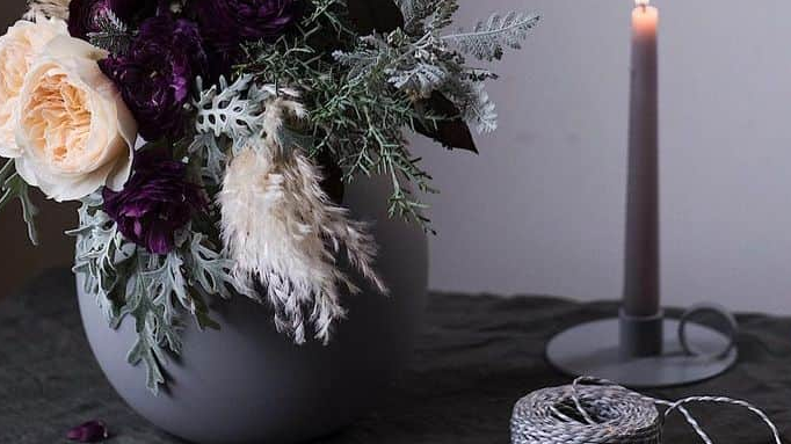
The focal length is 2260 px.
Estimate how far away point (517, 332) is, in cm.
157.5
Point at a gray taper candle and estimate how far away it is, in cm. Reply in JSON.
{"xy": [641, 181], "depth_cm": 148.7}
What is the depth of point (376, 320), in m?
1.336
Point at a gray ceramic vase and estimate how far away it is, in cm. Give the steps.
Location: (274, 364)
Edges: (133, 408), (425, 295)
Span in pixels = sqrt((425 - 133)^2 + (408 - 295)^2) = 313 px
Physical span ≈ 18.4 cm
Distance from the camera = focal length * physical span / span in pixels = 2260 * 18.4 / 313 = 132.9 cm
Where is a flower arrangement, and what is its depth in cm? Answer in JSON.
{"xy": [239, 57], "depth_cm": 130.2}
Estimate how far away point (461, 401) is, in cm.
144.4
